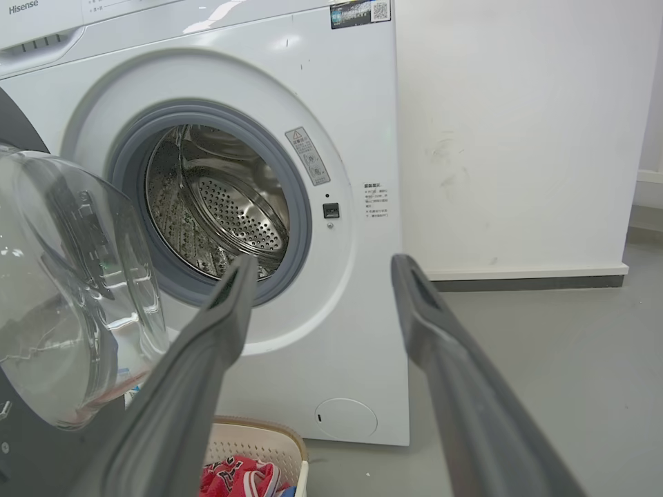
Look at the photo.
<question>Could you estimate how far the spot at pixel (529, 131) is from the camera?
(1) 60 centimetres
(2) 93 centimetres
(3) 39 centimetres</question>
<answer>(2) 93 centimetres</answer>
<question>If you measured straight from the spot at pixel (176, 47) to the spot at pixel (518, 273) with a ruler, what would you get?
(1) 226 centimetres
(2) 108 centimetres</question>
<answer>(2) 108 centimetres</answer>
<question>the spot at pixel (518, 273) vs the spot at pixel (330, 59), which is further away
(1) the spot at pixel (330, 59)
(2) the spot at pixel (518, 273)</question>
<answer>(2) the spot at pixel (518, 273)</answer>
<question>Estimate the distance between the camera and the spot at pixel (115, 250).
(1) 18 centimetres
(2) 4 centimetres
(3) 37 centimetres
(4) 8 centimetres</question>
<answer>(3) 37 centimetres</answer>
<question>how far apart the spot at pixel (330, 59) and the spot at pixel (529, 131)
(1) 147 centimetres
(2) 76 centimetres</question>
<answer>(2) 76 centimetres</answer>
<question>If you stretched a string from the spot at pixel (115, 250) straight to the spot at pixel (295, 47), how long would it be?
(1) 31 centimetres
(2) 15 centimetres</question>
<answer>(1) 31 centimetres</answer>
